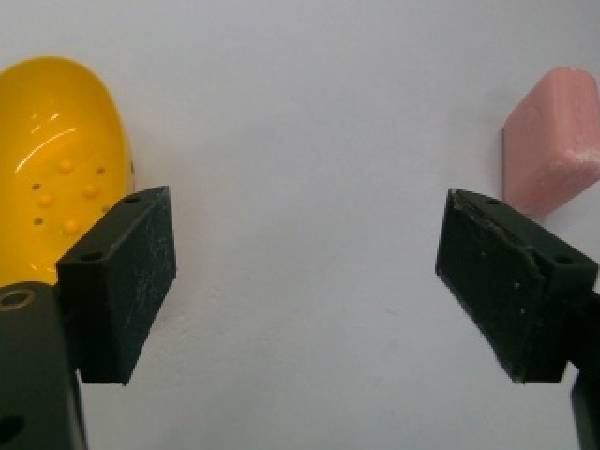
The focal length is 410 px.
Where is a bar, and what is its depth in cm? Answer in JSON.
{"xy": [555, 141], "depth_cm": 21.3}
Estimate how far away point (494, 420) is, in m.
0.191
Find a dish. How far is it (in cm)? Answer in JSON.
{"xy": [32, 169], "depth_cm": 20.3}
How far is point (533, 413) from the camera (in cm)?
19.4
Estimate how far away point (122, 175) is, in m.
0.202
